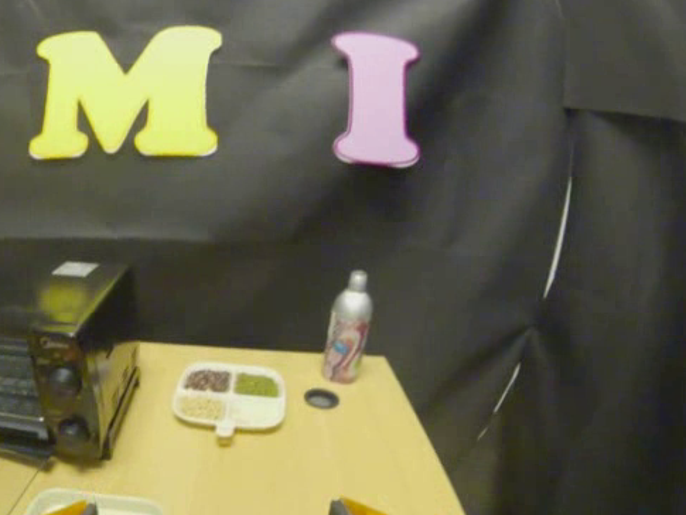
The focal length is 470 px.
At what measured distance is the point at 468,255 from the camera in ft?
2.84

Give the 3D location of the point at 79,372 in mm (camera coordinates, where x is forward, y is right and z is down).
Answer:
(372, -255, 124)

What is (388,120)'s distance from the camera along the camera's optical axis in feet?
2.54

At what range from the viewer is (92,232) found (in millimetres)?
708

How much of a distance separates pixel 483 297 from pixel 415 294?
6.05 inches

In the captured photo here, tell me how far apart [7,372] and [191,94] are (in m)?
0.59

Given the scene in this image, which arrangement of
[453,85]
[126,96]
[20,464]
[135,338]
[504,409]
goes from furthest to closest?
[504,409]
[453,85]
[126,96]
[135,338]
[20,464]

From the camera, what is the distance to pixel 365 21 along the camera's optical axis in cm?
73.3

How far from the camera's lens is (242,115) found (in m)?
0.73

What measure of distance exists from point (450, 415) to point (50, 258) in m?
0.93

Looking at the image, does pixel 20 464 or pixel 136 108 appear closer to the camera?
pixel 20 464

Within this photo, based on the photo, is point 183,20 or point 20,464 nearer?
point 20,464

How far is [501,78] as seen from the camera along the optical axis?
2.624 feet

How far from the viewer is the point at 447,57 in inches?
30.25

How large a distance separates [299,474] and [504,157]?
0.73 meters

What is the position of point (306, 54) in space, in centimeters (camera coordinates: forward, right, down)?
(72.5, -3.6, -40.9)

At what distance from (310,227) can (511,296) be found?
0.45 metres

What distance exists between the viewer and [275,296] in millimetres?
809

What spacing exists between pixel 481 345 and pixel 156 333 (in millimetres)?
670

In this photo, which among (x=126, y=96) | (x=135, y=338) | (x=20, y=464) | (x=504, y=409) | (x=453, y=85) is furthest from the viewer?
(x=504, y=409)

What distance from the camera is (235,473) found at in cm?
45.4

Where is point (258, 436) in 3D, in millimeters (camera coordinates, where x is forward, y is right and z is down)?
(534, -102, 262)

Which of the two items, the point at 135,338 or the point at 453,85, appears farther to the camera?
the point at 453,85
